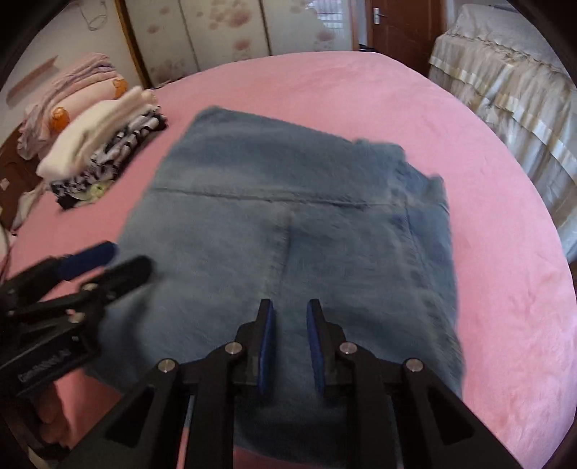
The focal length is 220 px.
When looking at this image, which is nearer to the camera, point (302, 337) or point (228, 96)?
point (302, 337)

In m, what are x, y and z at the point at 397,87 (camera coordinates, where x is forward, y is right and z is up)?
(0.363, 0.250, 0.374)

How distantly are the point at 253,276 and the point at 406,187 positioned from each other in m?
0.14

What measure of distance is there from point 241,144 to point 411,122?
0.851ft

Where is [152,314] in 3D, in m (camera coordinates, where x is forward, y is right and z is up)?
(0.117, -0.087, -0.042)

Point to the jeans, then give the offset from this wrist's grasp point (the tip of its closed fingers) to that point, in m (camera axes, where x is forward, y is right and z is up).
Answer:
[288,223], offset (0.026, -0.002, 0.054)

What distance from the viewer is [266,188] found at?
17.2cm

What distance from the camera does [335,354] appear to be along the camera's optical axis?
0.248 ft

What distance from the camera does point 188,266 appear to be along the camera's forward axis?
13.7 cm

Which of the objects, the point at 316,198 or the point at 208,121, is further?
the point at 208,121

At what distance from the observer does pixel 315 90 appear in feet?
1.22

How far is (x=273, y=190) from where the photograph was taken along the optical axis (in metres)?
0.17

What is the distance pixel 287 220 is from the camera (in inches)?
6.15

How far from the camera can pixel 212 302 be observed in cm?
12.4

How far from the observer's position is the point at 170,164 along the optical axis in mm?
190

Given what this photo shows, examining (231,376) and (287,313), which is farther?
(287,313)

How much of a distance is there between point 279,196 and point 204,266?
7.7cm

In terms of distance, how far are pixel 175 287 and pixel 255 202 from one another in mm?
86
